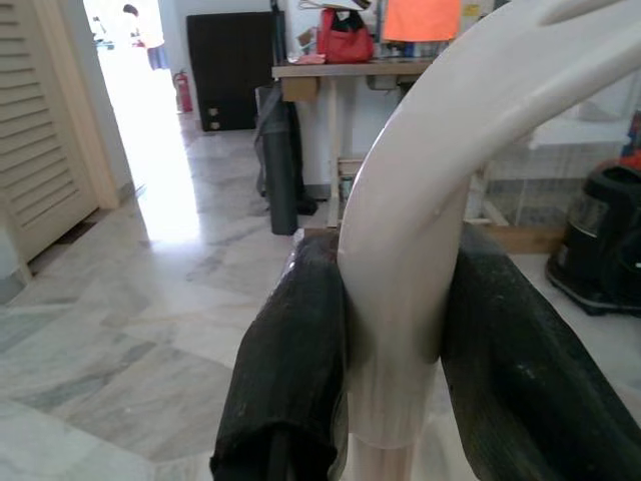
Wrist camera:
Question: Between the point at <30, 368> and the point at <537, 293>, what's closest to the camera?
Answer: The point at <537, 293> is closer to the camera.

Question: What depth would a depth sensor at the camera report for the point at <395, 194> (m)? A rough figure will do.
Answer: About 0.06 m from the camera.

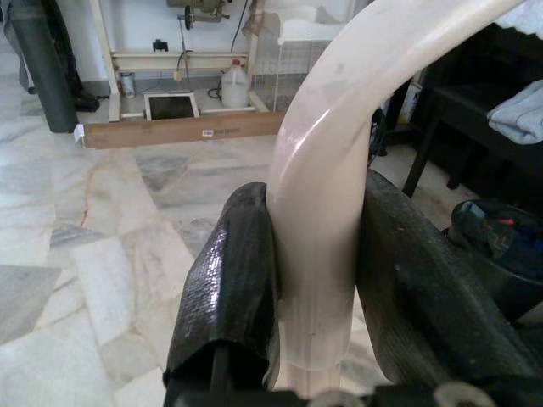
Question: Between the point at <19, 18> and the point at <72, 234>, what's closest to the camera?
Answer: The point at <72, 234> is closer to the camera.

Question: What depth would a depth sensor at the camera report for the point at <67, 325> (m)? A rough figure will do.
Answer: About 0.80 m from the camera.

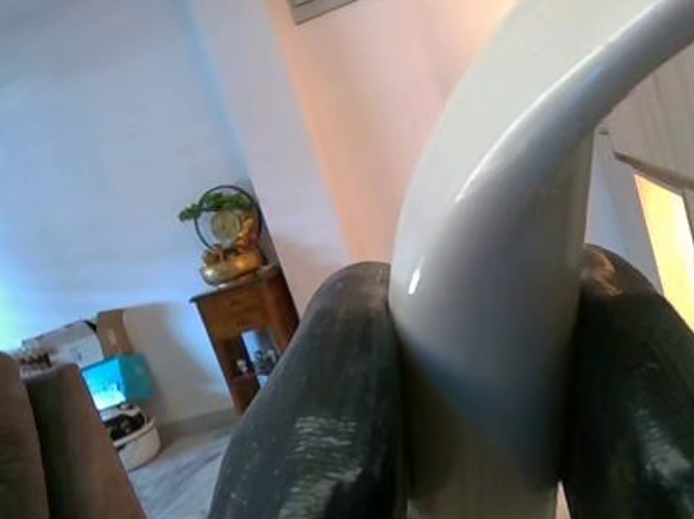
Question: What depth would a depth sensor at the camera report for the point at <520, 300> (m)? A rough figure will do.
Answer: About 0.06 m from the camera.

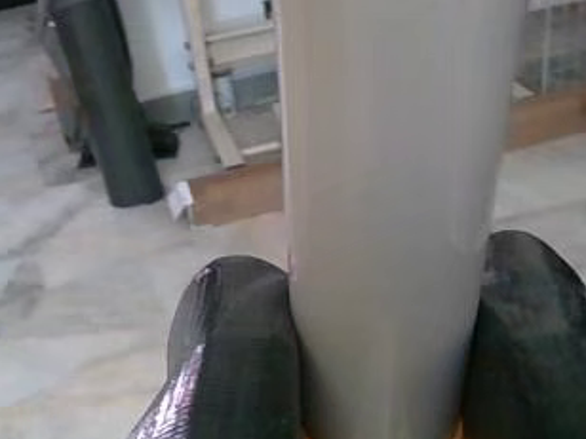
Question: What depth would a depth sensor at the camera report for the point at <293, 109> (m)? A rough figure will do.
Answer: About 0.07 m from the camera.

